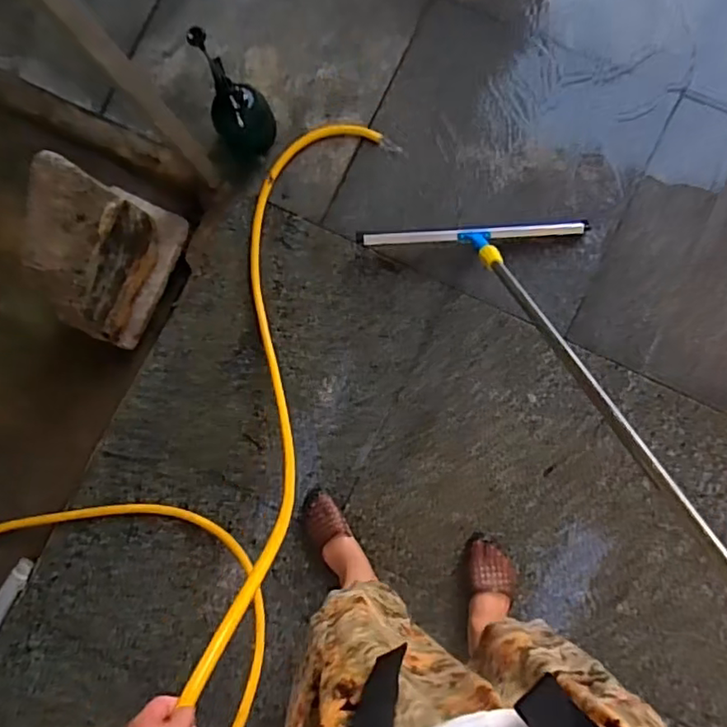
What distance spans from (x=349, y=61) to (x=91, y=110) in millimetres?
611

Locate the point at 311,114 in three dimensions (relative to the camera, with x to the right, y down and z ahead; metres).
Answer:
(-0.119, -0.566, 1.370)

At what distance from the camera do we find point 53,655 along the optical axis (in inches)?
50.84

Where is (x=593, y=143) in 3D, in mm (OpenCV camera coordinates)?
(498, -477, 1307)

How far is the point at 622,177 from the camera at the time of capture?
1.286 metres

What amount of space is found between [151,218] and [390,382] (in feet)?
2.059

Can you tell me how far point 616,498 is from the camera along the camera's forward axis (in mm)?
1241

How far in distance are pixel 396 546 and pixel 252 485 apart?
1.094 feet

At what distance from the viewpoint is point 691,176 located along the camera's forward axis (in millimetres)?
1264

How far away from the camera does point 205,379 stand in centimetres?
132.7

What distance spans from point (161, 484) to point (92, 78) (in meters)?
0.928

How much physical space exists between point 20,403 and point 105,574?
1.567 ft

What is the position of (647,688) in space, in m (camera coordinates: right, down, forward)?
(0.564, 0.646, 1.196)

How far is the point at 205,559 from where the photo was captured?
1.285m

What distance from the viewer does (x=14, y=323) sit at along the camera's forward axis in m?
1.424

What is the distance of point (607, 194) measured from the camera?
4.231 feet

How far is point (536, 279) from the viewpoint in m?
1.284

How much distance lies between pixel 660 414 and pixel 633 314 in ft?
0.701
